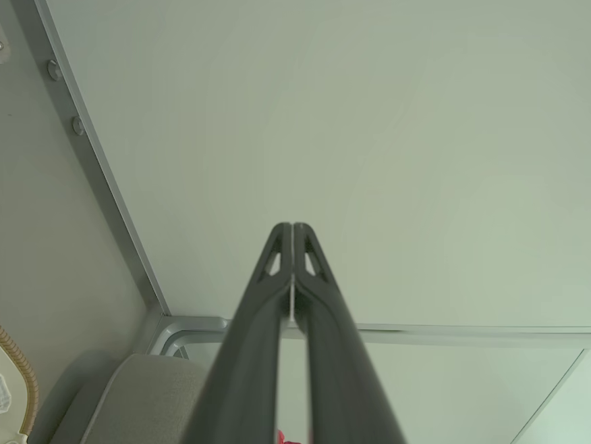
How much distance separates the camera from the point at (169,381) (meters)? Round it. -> 0.61 meters.
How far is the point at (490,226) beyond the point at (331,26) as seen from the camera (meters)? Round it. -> 0.18 meters.
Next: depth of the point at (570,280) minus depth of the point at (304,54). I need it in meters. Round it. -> 0.22 meters.
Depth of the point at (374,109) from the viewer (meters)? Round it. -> 0.55 meters.
